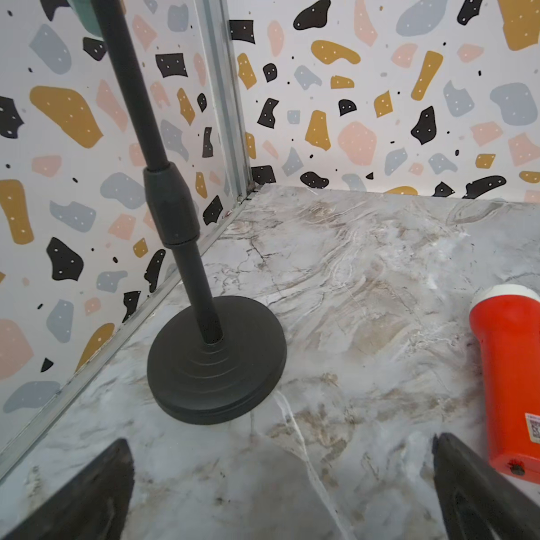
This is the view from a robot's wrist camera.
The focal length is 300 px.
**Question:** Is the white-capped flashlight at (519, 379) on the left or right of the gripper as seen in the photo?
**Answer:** right

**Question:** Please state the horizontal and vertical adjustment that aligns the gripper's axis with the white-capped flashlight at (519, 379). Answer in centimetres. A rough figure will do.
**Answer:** 14 right; 4 down

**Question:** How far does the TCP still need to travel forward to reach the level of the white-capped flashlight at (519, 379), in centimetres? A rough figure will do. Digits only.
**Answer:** 7

